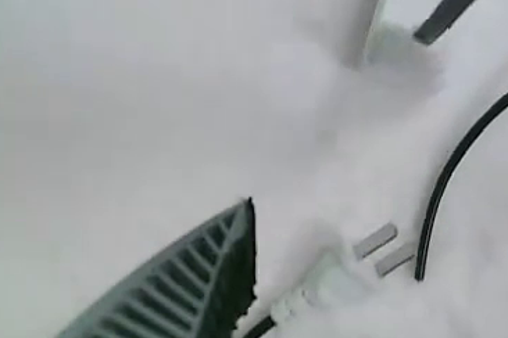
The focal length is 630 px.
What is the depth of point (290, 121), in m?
0.222
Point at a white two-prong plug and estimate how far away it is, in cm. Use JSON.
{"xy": [343, 274], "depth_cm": 21.5}
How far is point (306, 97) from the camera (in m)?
0.222
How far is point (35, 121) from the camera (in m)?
0.230
